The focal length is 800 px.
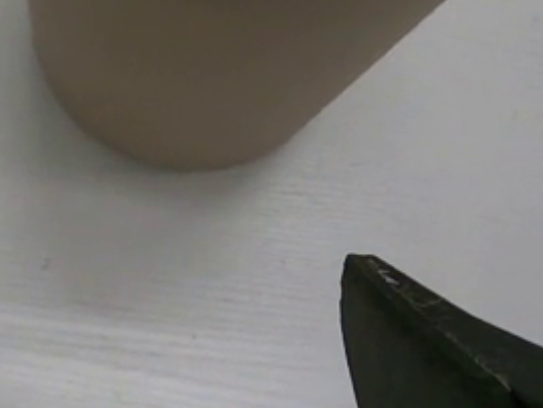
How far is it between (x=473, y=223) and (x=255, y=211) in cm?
11.2

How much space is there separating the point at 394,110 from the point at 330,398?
15.1 centimetres

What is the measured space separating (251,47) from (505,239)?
0.223 meters

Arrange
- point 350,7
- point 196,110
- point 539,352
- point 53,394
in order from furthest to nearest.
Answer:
point 53,394 → point 196,110 → point 350,7 → point 539,352

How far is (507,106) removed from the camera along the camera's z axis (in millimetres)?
444

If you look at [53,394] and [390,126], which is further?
[390,126]

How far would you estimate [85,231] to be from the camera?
0.367 metres

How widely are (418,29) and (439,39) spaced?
0.012 m

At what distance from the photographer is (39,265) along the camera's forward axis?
14.04 inches

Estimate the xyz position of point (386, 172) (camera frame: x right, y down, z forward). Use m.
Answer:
(0.057, -0.016, 0.415)

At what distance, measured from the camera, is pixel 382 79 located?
1.407 feet

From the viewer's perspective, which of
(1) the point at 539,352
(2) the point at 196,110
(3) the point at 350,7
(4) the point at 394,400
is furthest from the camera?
(2) the point at 196,110

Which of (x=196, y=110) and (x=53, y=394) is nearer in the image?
(x=196, y=110)

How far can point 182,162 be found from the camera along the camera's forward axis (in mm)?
377

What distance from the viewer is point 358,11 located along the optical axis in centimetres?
22.6

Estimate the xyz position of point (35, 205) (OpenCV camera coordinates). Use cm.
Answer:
(-11.1, 0.1, 36.3)

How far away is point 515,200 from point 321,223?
0.105 meters

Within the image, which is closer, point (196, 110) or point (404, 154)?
point (196, 110)

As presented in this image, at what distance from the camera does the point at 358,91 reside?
16.66 inches

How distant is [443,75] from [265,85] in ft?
0.601

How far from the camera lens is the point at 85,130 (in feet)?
1.240

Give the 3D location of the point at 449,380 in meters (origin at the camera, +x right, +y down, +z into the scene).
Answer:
(0.021, 0.021, 0.100)

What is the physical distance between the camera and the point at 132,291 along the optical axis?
0.365 m
